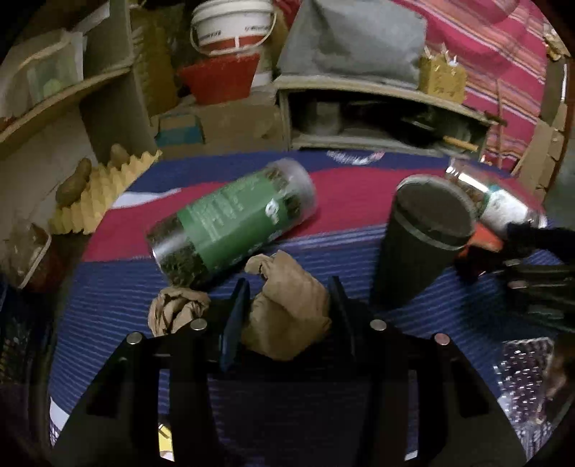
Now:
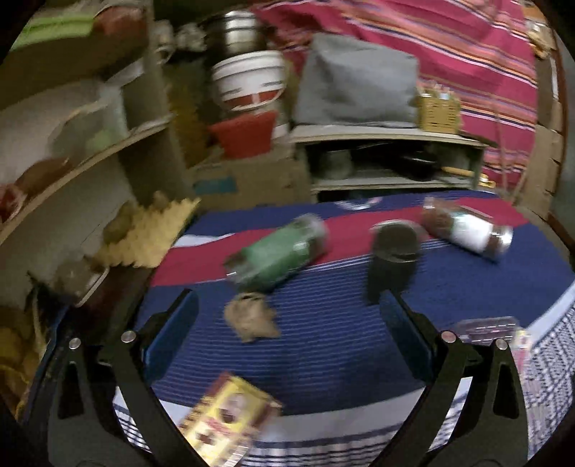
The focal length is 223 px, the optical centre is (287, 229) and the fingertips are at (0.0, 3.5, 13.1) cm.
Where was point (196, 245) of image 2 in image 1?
[135, 206]
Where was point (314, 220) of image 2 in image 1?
[295, 168]
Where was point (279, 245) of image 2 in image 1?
[238, 204]
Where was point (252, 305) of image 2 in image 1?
[177, 313]
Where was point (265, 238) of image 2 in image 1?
[216, 193]
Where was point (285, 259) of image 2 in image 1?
[246, 228]
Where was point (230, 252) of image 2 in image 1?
[162, 217]
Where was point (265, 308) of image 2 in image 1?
[198, 317]
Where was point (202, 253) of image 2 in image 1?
[141, 216]
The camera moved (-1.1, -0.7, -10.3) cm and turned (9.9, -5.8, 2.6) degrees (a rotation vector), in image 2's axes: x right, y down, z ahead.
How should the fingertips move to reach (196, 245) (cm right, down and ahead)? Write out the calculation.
In image 1: (135, 206)
Lens distortion: too large to triangulate
Estimated depth ≈ 34.3 cm
Right of the camera ≈ -15.0 cm
Down from the camera ≈ 2.8 cm
From the fingertips = (right, down, depth) − fingertips = (-15.0, 2.8, 34.3) − (0.0, 3.5, 13.1) = (-15.0, -0.7, 21.2) cm
Is that point where the fingertips would close? no
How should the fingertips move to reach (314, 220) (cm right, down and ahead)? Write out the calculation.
In image 1: (295, 168)
Lens distortion: too large to triangulate
Estimated depth ≈ 28.4 cm
Right of the camera = (x − centre x) × depth ÷ focal length = (314 − 287) × 28.4 ÷ 223 = 3.4 cm
Down from the camera = (y − centre y) × depth ÷ focal length = (220 − 229) × 28.4 ÷ 223 = -1.1 cm
From the fingertips = (right, down, depth) − fingertips = (3.4, -1.1, 28.4) − (0.0, 3.5, 13.1) = (3.4, -4.6, 15.3) cm
Is that point where the fingertips would close? no
